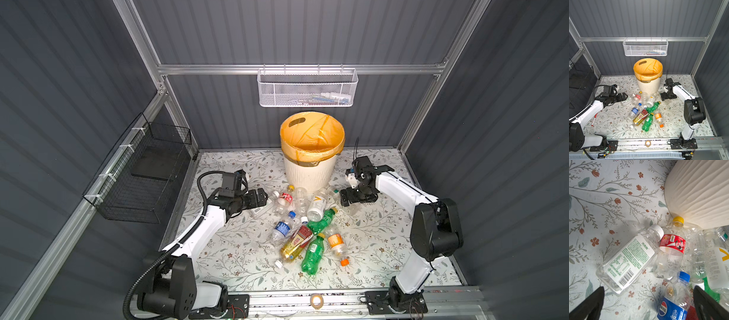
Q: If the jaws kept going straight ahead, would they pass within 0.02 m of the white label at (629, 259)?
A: No.
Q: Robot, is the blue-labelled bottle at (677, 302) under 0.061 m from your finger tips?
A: No.
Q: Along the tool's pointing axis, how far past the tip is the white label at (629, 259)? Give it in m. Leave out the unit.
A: 0.081
